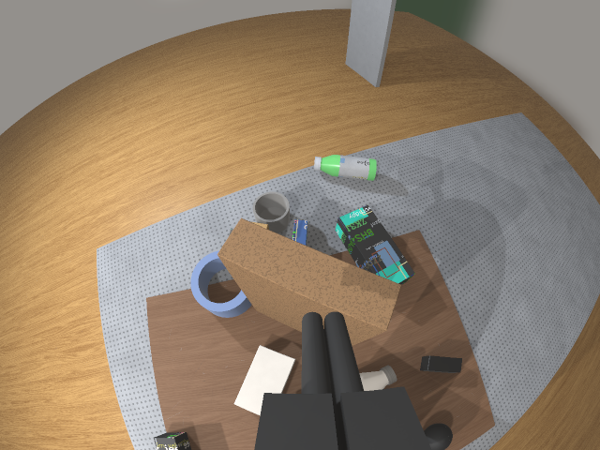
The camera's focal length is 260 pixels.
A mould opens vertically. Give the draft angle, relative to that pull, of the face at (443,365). Around 90 deg.
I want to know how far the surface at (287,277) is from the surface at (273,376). Around 21.0 centimetres.
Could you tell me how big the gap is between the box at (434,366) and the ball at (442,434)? Around 8.7 centimetres.
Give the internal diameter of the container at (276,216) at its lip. Around 5.8 centimetres.
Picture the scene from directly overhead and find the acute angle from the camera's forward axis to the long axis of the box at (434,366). Around 76 deg.
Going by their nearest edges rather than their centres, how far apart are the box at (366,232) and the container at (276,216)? Around 8.7 centimetres.
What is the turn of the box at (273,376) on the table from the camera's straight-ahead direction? Around 21 deg.
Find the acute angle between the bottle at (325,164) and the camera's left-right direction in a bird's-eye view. Around 7 deg.
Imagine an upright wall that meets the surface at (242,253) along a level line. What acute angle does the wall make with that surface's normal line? Around 0 deg.
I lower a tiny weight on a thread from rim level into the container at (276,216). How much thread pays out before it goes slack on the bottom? Around 4.2 centimetres.
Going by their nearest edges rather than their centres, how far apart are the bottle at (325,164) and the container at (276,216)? Around 10.7 centimetres.
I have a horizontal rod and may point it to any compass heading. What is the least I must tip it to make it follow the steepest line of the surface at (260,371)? Around 0 deg.
